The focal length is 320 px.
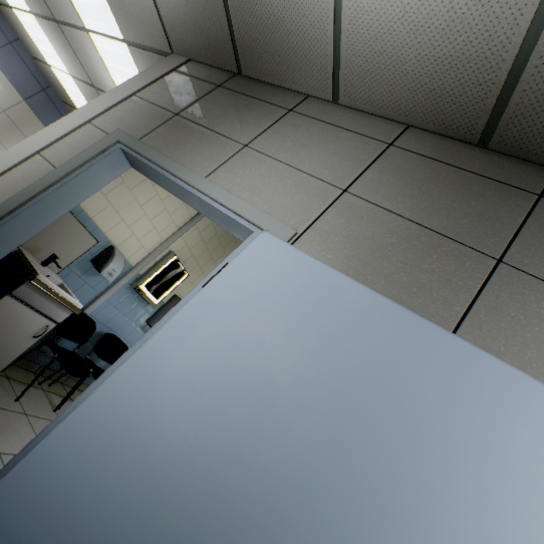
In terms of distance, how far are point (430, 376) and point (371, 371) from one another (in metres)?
0.18

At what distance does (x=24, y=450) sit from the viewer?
131 centimetres

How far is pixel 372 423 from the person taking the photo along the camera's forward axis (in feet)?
3.44

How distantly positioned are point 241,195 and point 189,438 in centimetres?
132

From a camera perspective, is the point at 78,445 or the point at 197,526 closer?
the point at 197,526

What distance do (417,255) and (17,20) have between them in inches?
327

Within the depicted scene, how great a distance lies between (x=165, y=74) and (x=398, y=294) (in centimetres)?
296

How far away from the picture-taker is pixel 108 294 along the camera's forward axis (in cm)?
388

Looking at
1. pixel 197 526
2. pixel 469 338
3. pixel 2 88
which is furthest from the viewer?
pixel 2 88

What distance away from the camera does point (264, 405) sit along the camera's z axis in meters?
1.14

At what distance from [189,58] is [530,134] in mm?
2923

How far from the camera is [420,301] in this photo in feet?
4.68

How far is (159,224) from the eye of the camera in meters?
3.95

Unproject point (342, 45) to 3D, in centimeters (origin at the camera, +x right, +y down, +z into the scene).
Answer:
(44, -142, 195)

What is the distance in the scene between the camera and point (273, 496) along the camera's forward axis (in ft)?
3.25

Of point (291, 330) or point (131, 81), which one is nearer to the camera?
point (291, 330)

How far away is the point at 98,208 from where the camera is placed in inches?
128

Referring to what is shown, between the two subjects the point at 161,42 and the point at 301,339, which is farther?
the point at 161,42

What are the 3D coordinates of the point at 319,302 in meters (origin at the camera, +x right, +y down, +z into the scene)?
(0.19, 0.12, 1.33)

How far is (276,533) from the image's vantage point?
3.08 feet

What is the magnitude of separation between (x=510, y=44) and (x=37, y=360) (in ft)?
15.9

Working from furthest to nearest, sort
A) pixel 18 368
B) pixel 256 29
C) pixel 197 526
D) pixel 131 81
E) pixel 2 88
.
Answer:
pixel 2 88, pixel 18 368, pixel 131 81, pixel 256 29, pixel 197 526

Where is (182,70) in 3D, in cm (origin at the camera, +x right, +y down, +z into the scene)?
(-87, -196, 298)
